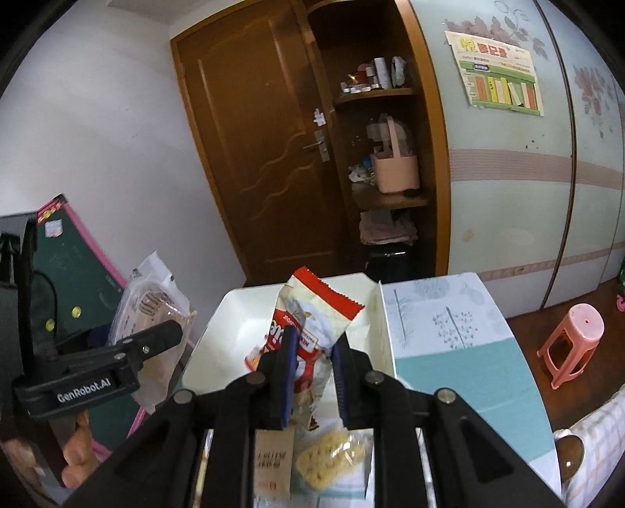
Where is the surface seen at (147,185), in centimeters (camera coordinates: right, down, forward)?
(-83.3, -41.8, 93.5)

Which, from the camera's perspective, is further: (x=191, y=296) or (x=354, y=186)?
(x=191, y=296)

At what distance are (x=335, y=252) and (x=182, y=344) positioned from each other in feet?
5.026

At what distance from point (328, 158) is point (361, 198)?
50.7 centimetres

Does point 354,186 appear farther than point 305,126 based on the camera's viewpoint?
No

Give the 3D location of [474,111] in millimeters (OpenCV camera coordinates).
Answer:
(546, -530, 534)

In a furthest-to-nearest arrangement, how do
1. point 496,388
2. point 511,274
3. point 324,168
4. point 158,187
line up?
1. point 324,168
2. point 158,187
3. point 511,274
4. point 496,388

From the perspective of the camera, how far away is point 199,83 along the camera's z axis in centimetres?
106.5

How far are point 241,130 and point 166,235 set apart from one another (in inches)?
30.64

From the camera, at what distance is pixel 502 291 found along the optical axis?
911mm

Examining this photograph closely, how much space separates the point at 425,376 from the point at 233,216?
5.210 ft

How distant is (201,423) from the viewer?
5.9 cm

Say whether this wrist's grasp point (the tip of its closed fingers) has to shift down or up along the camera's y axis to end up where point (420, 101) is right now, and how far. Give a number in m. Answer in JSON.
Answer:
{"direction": "up", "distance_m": 0.582}

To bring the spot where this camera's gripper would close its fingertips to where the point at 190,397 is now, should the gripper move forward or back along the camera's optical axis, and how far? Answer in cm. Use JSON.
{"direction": "back", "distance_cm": 6.7}

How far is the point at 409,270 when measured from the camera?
1.170 meters

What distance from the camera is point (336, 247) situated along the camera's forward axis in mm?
1640

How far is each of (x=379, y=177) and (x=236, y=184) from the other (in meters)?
0.993

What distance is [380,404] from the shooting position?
63 millimetres

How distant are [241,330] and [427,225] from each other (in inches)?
31.82

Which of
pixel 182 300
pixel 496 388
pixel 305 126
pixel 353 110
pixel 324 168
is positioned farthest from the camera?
pixel 324 168

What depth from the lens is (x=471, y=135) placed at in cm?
58.5

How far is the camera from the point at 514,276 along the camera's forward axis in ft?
2.806

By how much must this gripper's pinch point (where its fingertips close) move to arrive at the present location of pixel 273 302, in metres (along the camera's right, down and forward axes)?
(-0.084, 0.034, 0.363)

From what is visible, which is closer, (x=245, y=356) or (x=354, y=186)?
(x=245, y=356)

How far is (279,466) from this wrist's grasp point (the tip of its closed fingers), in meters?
0.239

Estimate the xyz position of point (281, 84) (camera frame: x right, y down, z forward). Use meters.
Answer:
(-0.184, -1.068, 1.072)

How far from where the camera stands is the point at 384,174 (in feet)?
2.856
